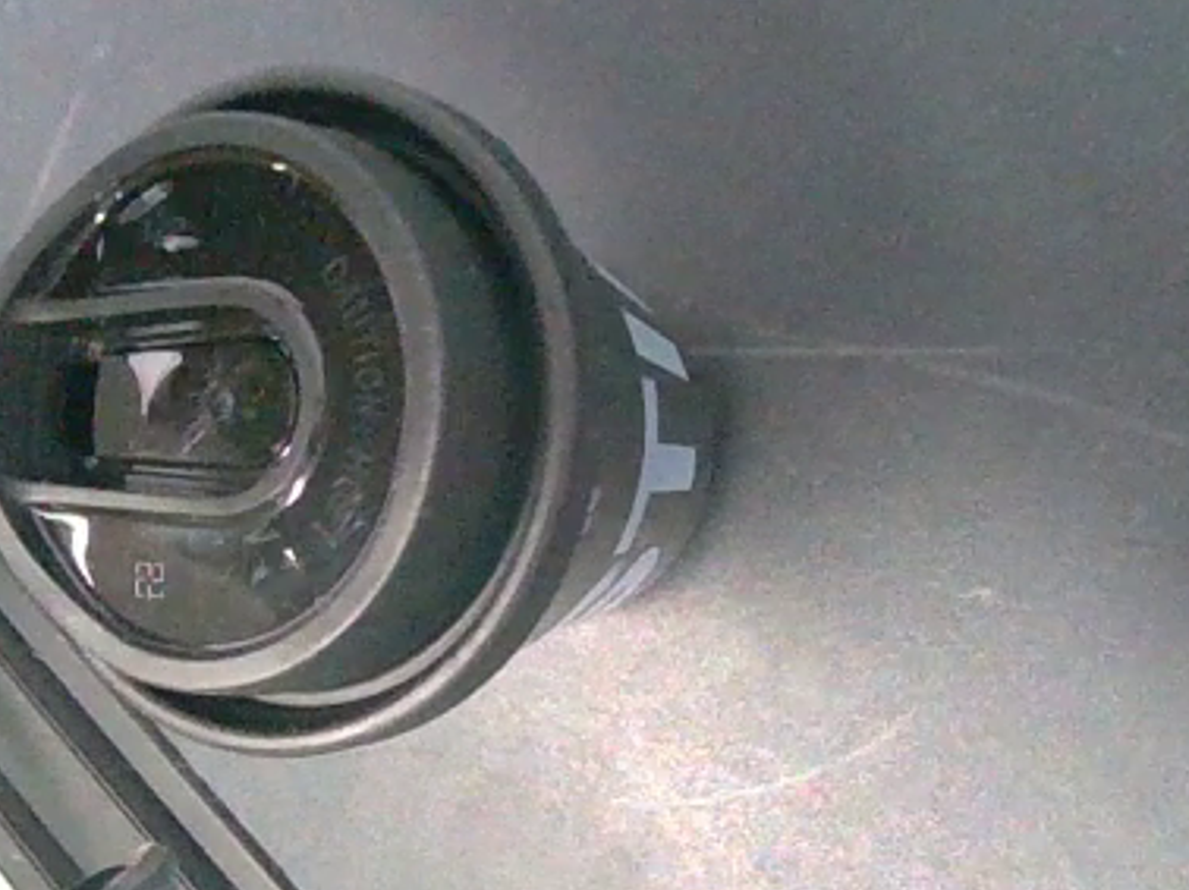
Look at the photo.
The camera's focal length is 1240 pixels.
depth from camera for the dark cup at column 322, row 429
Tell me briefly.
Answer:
The depth of the dark cup at column 322, row 429 is 14 cm.
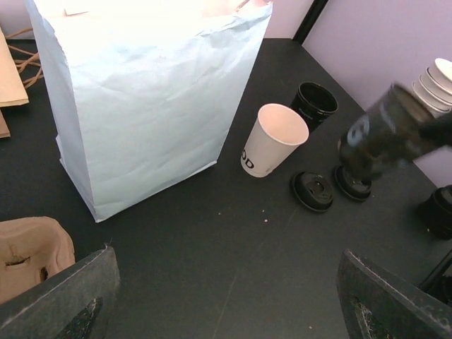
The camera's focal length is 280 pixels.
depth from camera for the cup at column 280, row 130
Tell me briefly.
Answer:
The depth of the cup at column 280, row 130 is 48 cm.
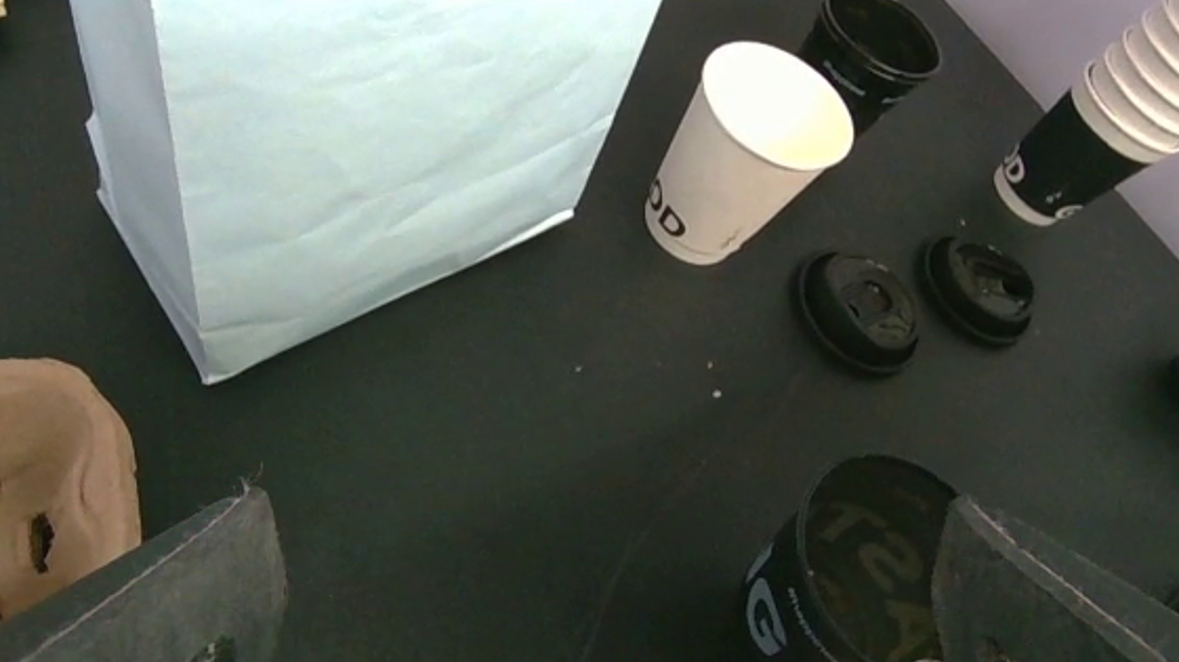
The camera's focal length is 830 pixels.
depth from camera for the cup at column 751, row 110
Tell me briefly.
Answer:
The depth of the cup at column 751, row 110 is 47 cm.
